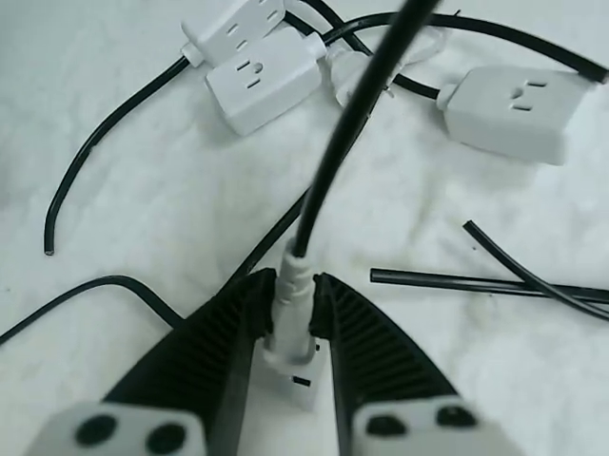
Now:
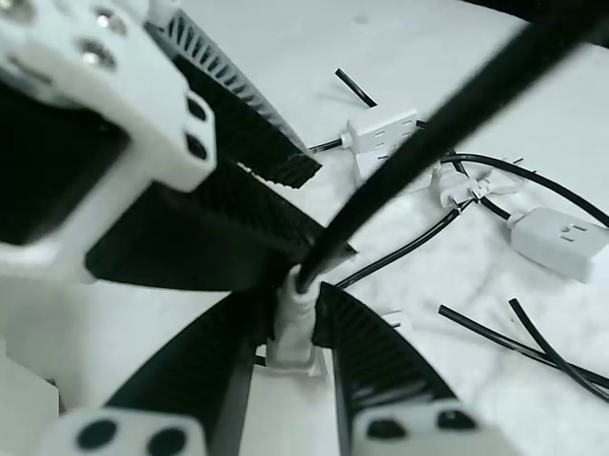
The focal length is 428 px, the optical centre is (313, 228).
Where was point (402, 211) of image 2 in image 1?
[295, 134]
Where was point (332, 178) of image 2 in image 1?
[194, 115]
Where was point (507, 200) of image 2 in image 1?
[431, 68]
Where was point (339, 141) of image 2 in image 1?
[183, 59]
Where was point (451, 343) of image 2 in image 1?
[401, 306]
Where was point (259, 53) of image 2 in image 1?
out of view
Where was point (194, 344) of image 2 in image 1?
on the gripper
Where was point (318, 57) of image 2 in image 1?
out of view
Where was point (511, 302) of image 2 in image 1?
[466, 226]
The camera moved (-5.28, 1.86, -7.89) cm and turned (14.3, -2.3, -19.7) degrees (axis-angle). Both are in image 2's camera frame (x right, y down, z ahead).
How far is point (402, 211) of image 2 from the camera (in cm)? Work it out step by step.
In image 1: (295, 134)
Lens distortion: small
With the camera's turn undone = (295, 134) rotated by (-14.3, 2.3, 19.7) degrees = (326, 243)
Parallax in x = 326 - 402 = -76 px
Pixels from centre = 326 - 313 = 13 px
Depth = (focal length * move right - pixels from centre * move ahead) / parallax = (428 * (-5.28) - 13 * (-7.89)) / (-76) = (-2259.84 - (-102.57)) / (-76) = -2157.27 / (-76) = 28.4 cm
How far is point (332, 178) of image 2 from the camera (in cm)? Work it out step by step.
In image 1: (194, 115)
Lens distortion: small
With the camera's turn undone = (194, 115) rotated by (-14.3, 2.3, 19.7) degrees = (242, 194)
Parallax in x = 242 - 332 = -90 px
Pixels from centre = 242 - 313 = -71 px
Depth = (focal length * move right - pixels from centre * move ahead) / parallax = (428 * (-5.28) - (-71) * (-7.89)) / (-90) = (-2259.84 - 560.19) / (-90) = -2820.03 / (-90) = 31.3 cm
